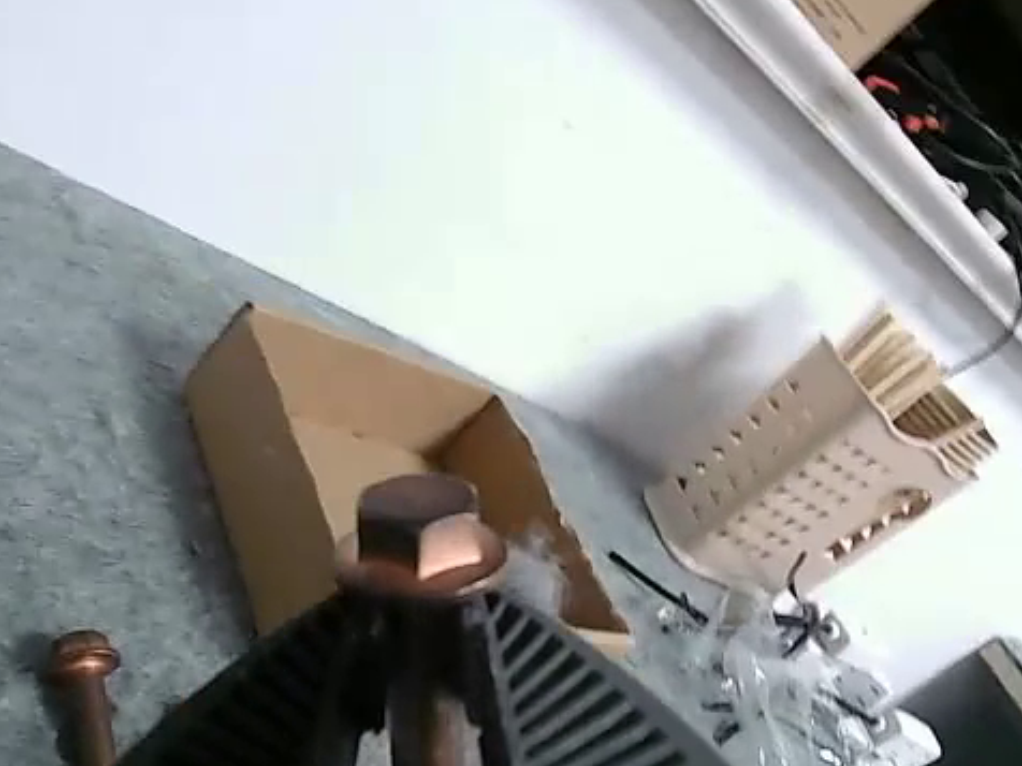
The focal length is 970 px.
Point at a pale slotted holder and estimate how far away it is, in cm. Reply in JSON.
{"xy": [857, 440], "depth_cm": 58.6}
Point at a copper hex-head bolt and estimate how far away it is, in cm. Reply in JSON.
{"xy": [84, 657], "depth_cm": 26.3}
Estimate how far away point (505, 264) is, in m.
0.565
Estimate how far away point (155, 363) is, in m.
0.400
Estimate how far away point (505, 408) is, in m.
0.476
